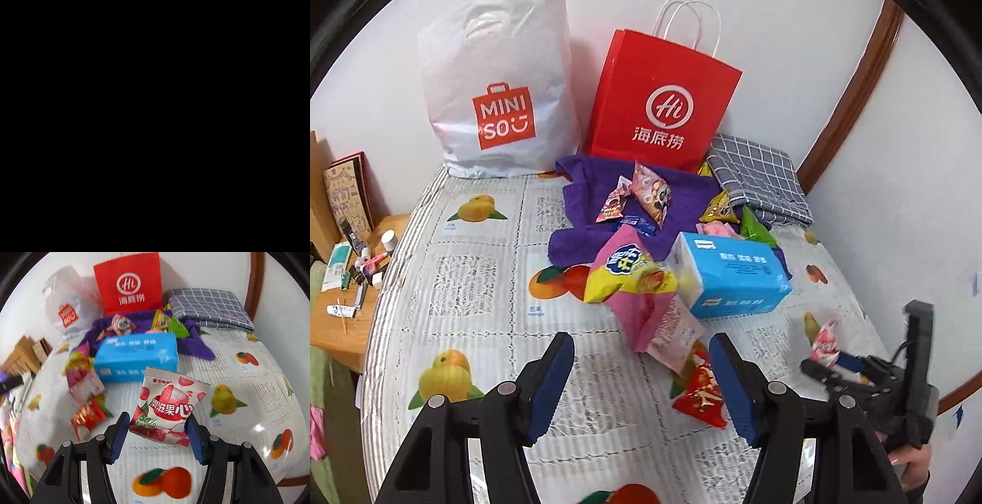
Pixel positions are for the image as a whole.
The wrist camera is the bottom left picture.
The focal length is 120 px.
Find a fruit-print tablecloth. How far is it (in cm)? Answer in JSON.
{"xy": [242, 422], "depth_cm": 16.4}
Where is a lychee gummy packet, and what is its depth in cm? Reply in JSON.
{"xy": [167, 405], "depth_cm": 10.5}
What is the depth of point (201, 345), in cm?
24.9
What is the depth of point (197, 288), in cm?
38.5
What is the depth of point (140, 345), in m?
0.205
